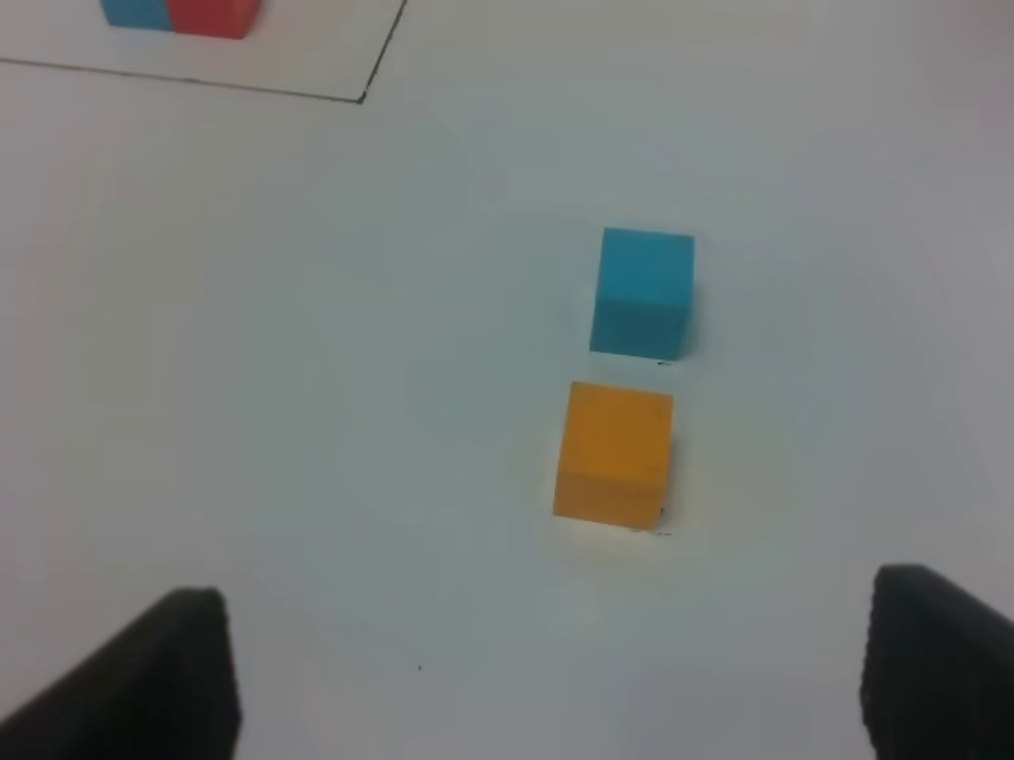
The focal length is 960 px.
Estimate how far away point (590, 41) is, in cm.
57.1
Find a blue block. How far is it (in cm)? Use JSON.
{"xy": [645, 269], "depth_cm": 39.9}
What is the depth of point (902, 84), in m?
0.563
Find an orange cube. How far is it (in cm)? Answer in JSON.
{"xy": [613, 452], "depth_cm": 35.0}
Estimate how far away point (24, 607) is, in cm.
34.1
